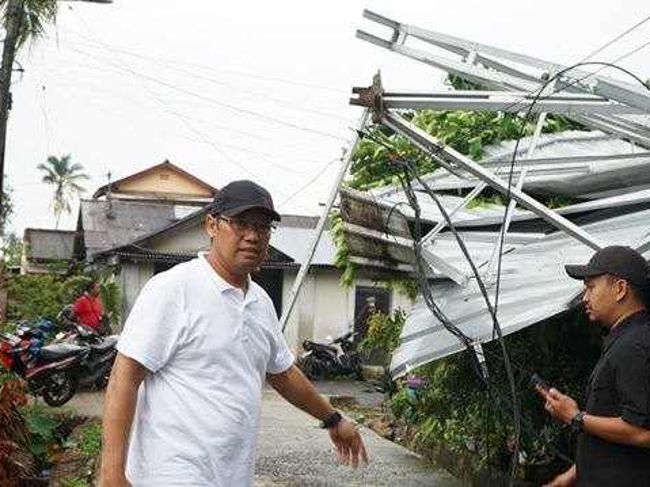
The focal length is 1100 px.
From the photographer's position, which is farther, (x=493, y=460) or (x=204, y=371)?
(x=493, y=460)

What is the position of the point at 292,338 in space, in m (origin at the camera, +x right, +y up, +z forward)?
(-0.81, -2.36, 27.30)

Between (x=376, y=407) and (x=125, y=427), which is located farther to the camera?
(x=376, y=407)

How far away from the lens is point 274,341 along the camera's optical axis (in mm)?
4028

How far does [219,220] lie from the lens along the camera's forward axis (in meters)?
3.85

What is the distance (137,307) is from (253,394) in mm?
500

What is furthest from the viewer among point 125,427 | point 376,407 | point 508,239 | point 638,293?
point 376,407

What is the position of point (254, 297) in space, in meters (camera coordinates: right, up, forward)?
(-0.25, -0.19, 3.91)

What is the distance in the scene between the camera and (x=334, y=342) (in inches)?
987

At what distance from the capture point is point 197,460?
351cm

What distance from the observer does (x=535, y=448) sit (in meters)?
8.45

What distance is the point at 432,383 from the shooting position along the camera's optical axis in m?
9.34

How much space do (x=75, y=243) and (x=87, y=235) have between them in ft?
25.8

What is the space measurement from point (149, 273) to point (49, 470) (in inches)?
698

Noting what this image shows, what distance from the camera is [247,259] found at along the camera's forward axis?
381 centimetres

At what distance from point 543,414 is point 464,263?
1200 millimetres

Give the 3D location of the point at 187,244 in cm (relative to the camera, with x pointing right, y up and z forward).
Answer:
(-349, -3, 2800)

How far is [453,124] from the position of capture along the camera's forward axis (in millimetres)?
11379

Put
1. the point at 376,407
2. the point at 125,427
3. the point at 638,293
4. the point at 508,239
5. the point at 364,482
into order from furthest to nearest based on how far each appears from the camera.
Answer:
the point at 376,407 → the point at 364,482 → the point at 508,239 → the point at 638,293 → the point at 125,427

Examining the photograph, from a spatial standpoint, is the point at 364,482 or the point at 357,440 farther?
the point at 364,482

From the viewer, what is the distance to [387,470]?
1033 centimetres

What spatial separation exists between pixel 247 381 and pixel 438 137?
26.2 ft

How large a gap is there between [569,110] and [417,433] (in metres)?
6.82
